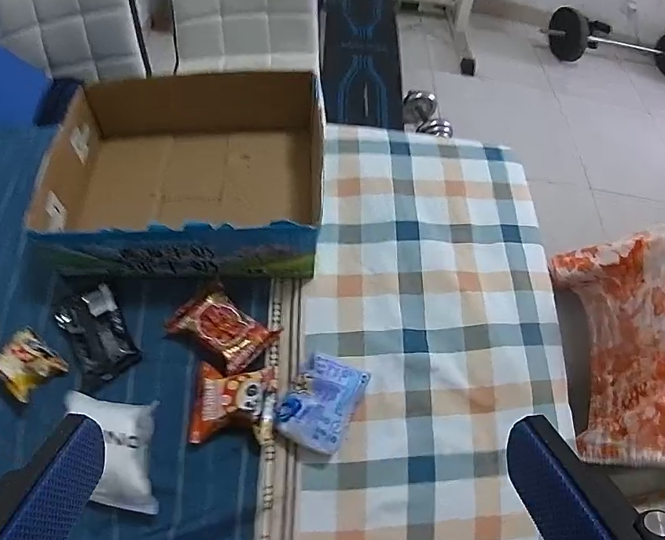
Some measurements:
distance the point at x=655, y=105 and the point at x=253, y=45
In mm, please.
2322 mm.
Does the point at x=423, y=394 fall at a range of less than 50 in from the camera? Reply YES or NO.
YES.
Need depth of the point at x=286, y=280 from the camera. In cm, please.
60.5 cm.
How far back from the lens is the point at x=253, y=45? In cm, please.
132.8 cm.
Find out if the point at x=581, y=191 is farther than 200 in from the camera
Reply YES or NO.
NO.
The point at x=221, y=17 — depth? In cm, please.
124.1 cm.
